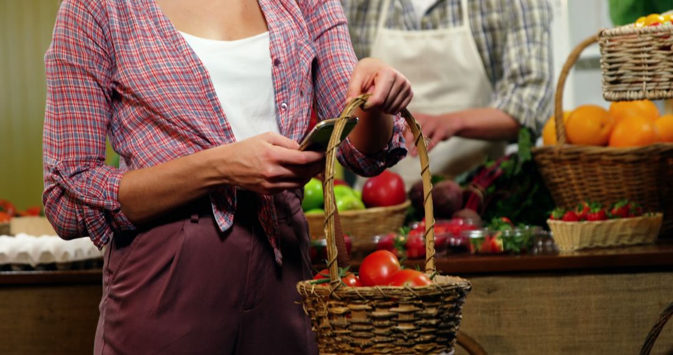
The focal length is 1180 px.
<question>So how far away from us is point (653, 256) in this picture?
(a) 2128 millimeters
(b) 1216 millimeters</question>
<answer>a</answer>
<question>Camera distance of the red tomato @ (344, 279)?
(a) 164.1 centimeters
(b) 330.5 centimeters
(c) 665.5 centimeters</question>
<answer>a</answer>
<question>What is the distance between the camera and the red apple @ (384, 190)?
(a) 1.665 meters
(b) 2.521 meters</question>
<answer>b</answer>
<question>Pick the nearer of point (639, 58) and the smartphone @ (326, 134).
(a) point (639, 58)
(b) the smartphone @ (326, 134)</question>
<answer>b</answer>
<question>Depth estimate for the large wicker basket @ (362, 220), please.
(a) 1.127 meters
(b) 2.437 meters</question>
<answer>b</answer>
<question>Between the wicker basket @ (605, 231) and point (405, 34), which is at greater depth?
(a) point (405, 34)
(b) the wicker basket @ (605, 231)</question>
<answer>a</answer>
